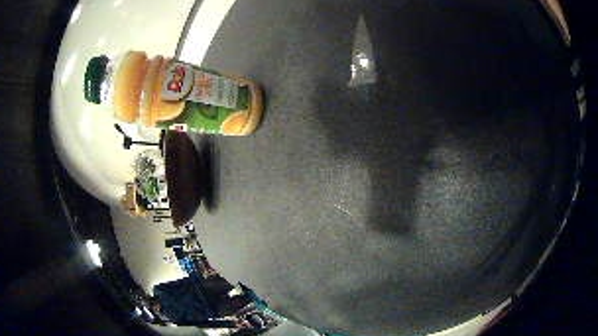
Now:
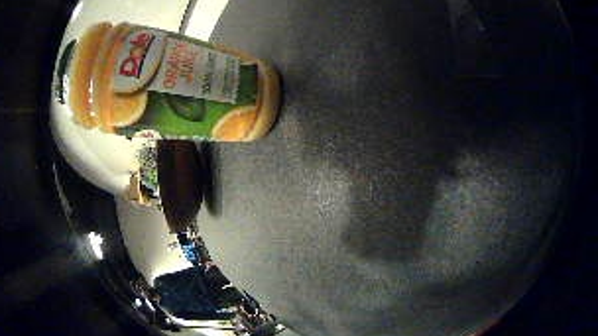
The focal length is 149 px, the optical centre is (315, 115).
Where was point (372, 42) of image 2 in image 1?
[314, 69]
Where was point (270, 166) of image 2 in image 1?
[257, 152]
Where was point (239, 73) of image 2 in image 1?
[237, 91]
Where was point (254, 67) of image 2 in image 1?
[246, 87]
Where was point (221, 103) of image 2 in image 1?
[227, 108]
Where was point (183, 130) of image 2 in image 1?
[204, 124]
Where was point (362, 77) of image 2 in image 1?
[307, 91]
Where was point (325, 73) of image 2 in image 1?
[289, 89]
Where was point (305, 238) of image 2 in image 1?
[279, 199]
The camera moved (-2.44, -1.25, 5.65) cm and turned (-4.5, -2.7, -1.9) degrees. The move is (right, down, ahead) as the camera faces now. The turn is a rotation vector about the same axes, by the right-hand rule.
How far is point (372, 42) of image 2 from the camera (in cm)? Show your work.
In image 1: (314, 69)
Lens distortion: too large to triangulate
Estimated depth ~ 7.2 cm
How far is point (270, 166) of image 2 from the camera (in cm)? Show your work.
In image 1: (257, 152)
Lens distortion: small
Corrected for the turn = (257, 152) rotated by (4.5, 2.7, 1.9) degrees = (265, 138)
Disparity in y = 138 - 166 = -28 px
Pixels from centre = 138 - 115 = 23 px
Depth = (focal length * move down - pixels from centre * move ahead) / disparity = (149 * (-1.25) - 23 * 5.65) / (-28) = (-186.25 - 129.95) / (-28) = -316.2 / (-28) = 11.3 cm
